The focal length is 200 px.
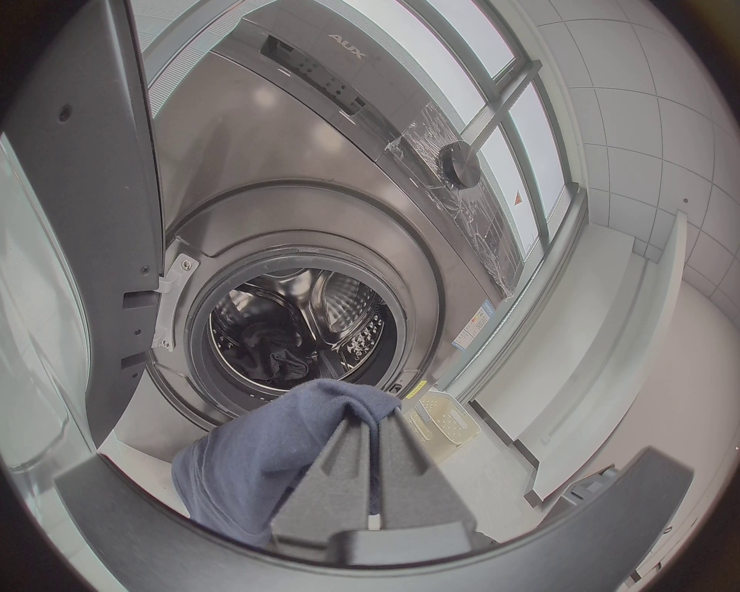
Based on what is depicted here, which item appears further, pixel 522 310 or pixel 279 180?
pixel 522 310

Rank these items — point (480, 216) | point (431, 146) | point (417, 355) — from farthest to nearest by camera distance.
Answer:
point (417, 355) → point (480, 216) → point (431, 146)

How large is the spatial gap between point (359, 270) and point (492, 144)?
1526 millimetres

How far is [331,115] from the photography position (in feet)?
0.477

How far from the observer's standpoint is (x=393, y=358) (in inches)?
12.71

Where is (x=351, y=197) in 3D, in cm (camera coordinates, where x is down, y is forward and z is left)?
(-10.1, 19.5, 1.9)

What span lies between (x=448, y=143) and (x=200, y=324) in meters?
0.361

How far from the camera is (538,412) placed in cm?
152.6

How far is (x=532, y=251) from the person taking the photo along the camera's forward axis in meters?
1.769

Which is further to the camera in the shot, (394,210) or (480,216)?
(480,216)

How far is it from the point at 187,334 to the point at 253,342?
0.218 m

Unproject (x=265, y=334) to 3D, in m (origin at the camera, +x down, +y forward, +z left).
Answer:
(0.087, 0.415, 0.234)

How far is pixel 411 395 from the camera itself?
0.391 m

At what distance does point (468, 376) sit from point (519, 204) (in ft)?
5.580

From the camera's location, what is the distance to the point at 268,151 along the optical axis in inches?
5.68

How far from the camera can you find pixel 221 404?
24.0 centimetres

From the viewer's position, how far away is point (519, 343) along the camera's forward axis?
195.2 cm

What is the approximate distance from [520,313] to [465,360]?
2.435ft

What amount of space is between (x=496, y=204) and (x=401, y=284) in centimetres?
20.1

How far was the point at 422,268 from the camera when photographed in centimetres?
26.7

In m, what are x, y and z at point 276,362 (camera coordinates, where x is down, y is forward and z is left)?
(0.135, 0.372, 0.189)

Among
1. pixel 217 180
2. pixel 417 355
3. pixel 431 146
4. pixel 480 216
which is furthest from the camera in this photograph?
pixel 417 355

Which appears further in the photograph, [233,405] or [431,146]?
[233,405]
